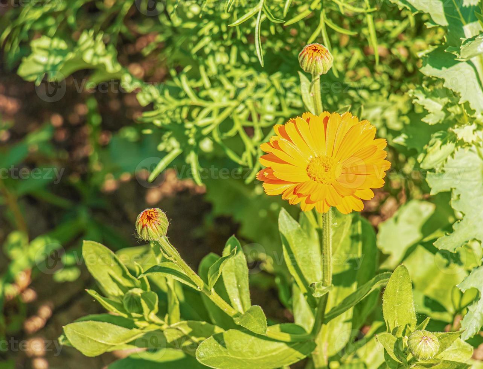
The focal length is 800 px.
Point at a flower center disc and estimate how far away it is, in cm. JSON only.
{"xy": [323, 170], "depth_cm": 33.1}
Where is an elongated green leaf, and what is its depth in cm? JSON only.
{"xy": [299, 252], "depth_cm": 36.8}
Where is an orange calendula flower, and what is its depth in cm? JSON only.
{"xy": [324, 162], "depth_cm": 33.7}
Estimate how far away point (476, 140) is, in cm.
37.8
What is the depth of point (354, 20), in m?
0.447
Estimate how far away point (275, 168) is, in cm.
31.8
